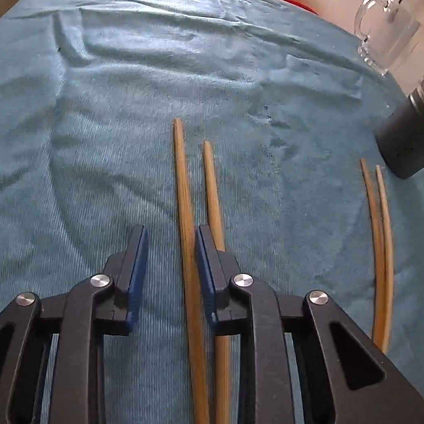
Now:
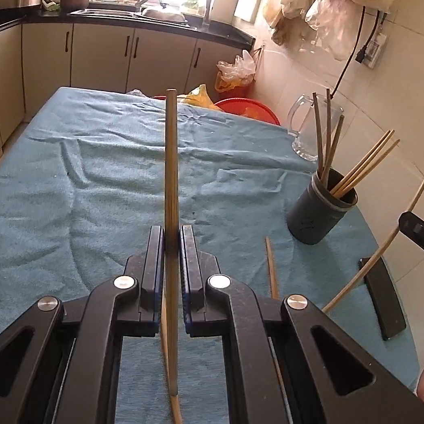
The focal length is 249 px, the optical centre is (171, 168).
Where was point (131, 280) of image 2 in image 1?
on the gripper
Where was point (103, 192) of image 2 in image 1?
[115, 70]
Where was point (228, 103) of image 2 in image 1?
hidden
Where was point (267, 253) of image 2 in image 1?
[365, 184]
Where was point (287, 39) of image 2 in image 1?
out of view
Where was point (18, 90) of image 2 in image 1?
hidden
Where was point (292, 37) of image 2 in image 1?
out of view
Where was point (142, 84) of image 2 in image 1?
out of view
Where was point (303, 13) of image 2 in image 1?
out of view
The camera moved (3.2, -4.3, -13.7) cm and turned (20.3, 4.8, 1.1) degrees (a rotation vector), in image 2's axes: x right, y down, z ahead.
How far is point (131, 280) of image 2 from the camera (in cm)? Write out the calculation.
In image 1: it moves with the camera, so can't triangulate
Depth by eye ≈ 7.6 cm
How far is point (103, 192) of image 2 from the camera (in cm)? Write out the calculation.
In image 1: (115, 70)
Lens distortion: too large to triangulate
Depth by eye ≈ 33.6 cm
